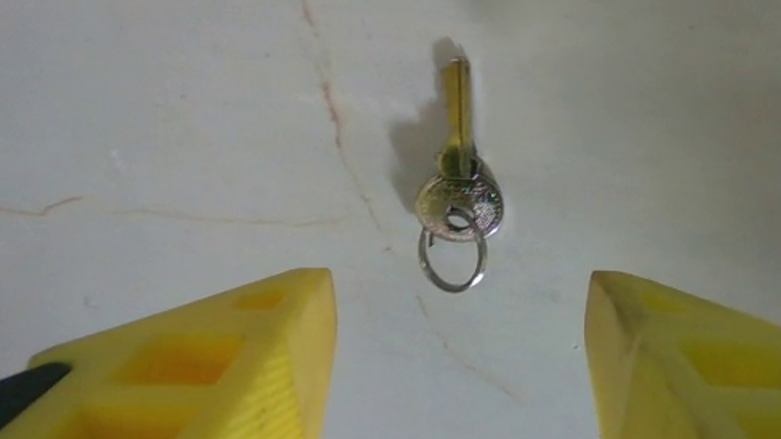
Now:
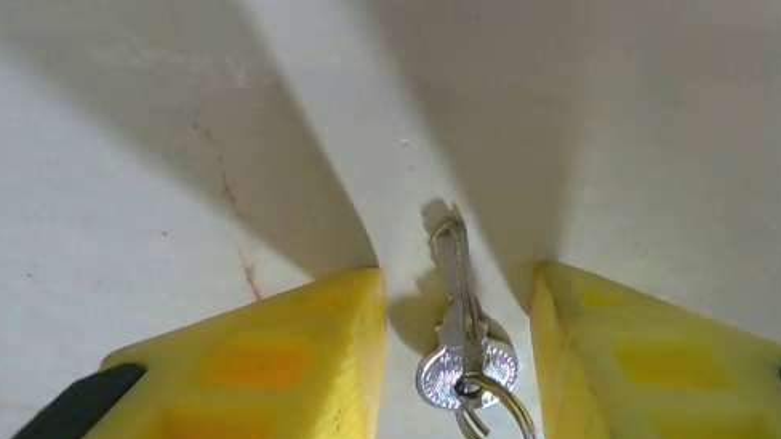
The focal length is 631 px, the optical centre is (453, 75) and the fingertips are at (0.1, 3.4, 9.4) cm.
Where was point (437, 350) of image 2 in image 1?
[435, 177]
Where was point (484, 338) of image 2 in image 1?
[475, 174]
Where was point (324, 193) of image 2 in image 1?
[370, 16]
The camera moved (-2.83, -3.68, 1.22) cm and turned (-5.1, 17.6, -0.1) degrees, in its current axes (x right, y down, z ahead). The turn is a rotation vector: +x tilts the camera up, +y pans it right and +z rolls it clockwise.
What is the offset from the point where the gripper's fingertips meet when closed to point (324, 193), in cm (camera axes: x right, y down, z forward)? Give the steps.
Same point in image 1: (370, 16)
Lens distortion: small
Without the rotation = (370, 16) rotated by (5.1, -17.6, 0.1) degrees = (155, -51)
Disparity in y = -51 - 193 = -244 px
Pixels from centre = -51 - 75 = -126 px
Depth = (focal length × move down - pixels from centre × move ahead) / disparity = (631 × (-3.68) - (-126) × 1.22) / (-244) = (-2322.08 - (-153.72)) / (-244) = -2168.36 / (-244) = 8.9 cm
Right of the camera = (x - centre x) × depth / focal length = (324 - 453) × 8.9 / 631 = -1.8 cm
Down from the camera = (y - centre y) × depth / focal length = (193 - 75) × 8.9 / 631 = 1.7 cm
From the fingertips = (right, down, depth) - fingertips = (-1.8, 1.7, 8.9) - (0.1, 3.4, 9.4) = (-1.9, -1.7, -0.5) cm
Between the fingers? maybe
